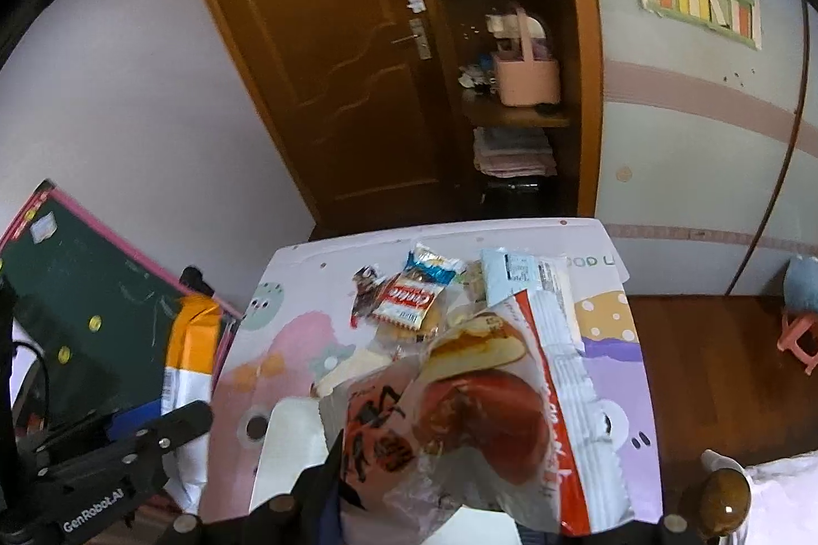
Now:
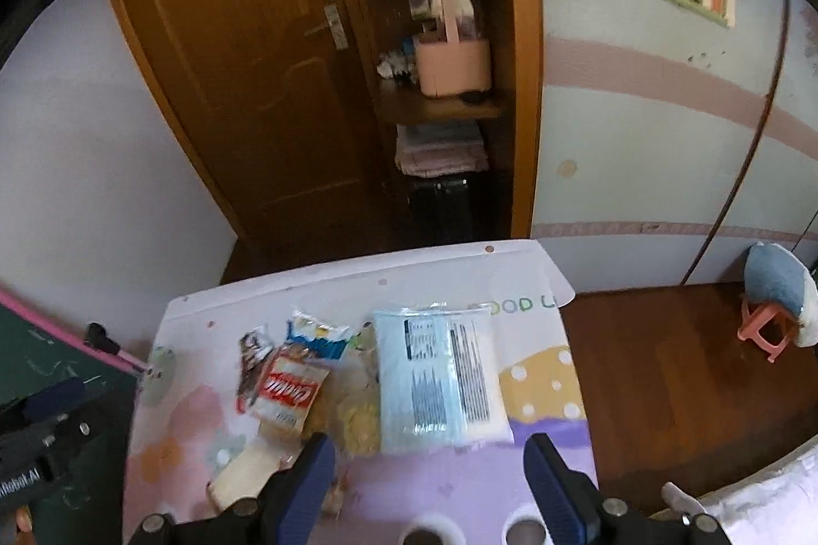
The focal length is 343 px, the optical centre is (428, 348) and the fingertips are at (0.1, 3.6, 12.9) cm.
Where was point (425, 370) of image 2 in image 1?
[520, 288]
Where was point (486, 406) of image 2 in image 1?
[565, 318]
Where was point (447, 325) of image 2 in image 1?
[536, 262]
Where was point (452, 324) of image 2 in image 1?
[539, 262]
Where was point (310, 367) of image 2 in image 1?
[427, 284]
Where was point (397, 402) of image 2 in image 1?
[500, 305]
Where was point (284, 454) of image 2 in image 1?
[399, 350]
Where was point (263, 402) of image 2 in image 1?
[388, 304]
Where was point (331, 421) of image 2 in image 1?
[444, 322]
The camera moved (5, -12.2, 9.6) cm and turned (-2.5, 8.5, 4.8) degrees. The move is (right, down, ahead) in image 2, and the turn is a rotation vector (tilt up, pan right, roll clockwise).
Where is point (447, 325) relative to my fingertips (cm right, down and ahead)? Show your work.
In image 1: (536, 262)
Lens distortion: too large to triangulate
Depth ≈ 35.1 cm
Right of the camera = (x - centre x) · depth / focal length = (447 - 428) · 35.1 / 343 = 1.9 cm
Down from the camera = (y - centre y) · depth / focal length = (325 - 348) · 35.1 / 343 = -2.4 cm
From the fingertips = (right, down, depth) - fingertips = (1.9, -2.4, 35.1) - (0.1, 3.6, 12.9) = (1.8, -6.0, 22.2) cm
Would the fingertips close on that exact spot? no
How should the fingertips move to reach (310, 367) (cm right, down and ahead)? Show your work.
In image 1: (427, 284)
Lens distortion: small
With the camera's turn undone = (427, 284) rotated by (2.5, -8.5, -4.8) degrees = (369, 270)
Disparity in y = 270 - 367 = -97 px
Pixels from centre = 270 - 348 = -78 px
Depth = (focal length · move down - pixels from centre · move ahead) / disparity = (343 · (-12.2) - (-78) · 9.6) / (-97) = (-4184.6 - (-748.8)) / (-97) = -3435.8 / (-97) = 35.4 cm
Right of the camera ≈ -12.8 cm
Down from the camera ≈ 2.1 cm
From the fingertips = (right, down, depth) - fingertips = (-12.8, 2.1, 35.4) - (0.1, 3.6, 12.9) = (-12.9, -1.5, 22.5) cm
Would the fingertips close on that exact spot? no
